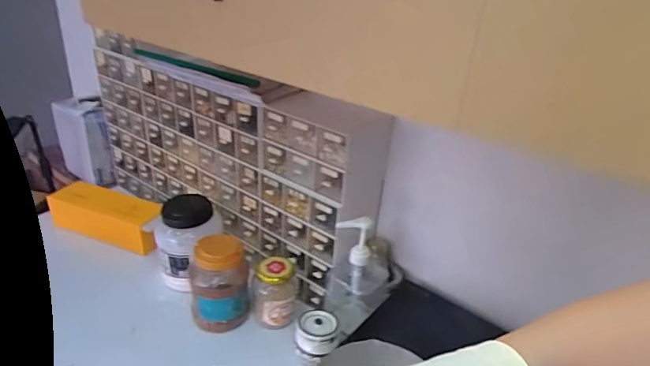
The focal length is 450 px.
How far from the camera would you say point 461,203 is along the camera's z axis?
2.892ft

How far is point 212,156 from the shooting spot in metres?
1.149

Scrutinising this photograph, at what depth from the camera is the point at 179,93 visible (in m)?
1.153

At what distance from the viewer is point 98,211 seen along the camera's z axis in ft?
4.133

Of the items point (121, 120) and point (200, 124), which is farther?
point (121, 120)

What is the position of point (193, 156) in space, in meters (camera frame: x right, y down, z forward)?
(-0.355, -0.071, 1.206)

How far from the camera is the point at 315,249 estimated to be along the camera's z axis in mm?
1019

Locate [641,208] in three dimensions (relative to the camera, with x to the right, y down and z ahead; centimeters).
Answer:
(52.9, 4.3, 74.4)

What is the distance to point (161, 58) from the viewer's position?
3.445 ft

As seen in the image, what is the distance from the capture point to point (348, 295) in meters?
1.058

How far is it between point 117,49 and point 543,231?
123.9 cm

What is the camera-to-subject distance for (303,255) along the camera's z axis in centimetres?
105.9

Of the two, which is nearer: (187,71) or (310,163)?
(310,163)

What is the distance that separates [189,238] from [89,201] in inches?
16.94

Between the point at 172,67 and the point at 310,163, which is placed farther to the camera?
the point at 172,67

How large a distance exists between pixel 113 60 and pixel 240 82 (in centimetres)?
55.0

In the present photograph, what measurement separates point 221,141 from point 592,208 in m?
0.803

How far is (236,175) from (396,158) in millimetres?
413

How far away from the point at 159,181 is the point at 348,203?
25.68 inches

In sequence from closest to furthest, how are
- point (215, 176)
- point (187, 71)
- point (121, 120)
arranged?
1. point (187, 71)
2. point (215, 176)
3. point (121, 120)

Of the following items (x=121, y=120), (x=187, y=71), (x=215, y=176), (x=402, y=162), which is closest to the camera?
(x=402, y=162)

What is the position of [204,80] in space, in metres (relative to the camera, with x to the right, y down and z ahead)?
(-0.278, -0.236, 1.028)

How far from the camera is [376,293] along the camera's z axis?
104.6 centimetres
